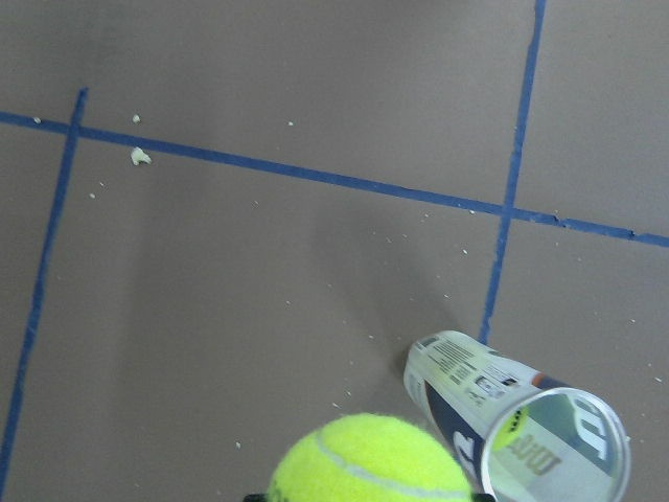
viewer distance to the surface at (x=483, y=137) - 45.4 cm
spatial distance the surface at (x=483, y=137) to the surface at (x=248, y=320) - 27.6 cm
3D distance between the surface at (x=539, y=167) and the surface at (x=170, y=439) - 42.2 cm
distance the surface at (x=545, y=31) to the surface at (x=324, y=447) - 45.6 cm
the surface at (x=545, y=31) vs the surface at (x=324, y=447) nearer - the surface at (x=324, y=447)
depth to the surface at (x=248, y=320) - 43.9 cm
